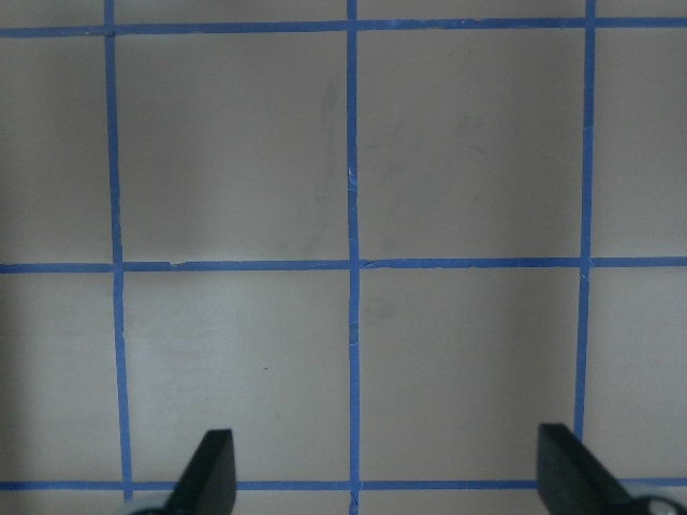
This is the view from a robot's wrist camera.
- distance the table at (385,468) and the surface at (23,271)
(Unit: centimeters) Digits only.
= 43.9
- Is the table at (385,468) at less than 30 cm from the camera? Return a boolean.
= false
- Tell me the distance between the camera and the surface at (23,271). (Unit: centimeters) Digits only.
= 52.5
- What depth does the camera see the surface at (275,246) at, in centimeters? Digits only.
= 52.1
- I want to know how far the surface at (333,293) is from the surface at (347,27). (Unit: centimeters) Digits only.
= 27.1
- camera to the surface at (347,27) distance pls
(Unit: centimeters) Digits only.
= 50.2
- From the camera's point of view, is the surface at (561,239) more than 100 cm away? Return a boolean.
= false
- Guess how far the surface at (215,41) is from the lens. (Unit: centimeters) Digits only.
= 50.4
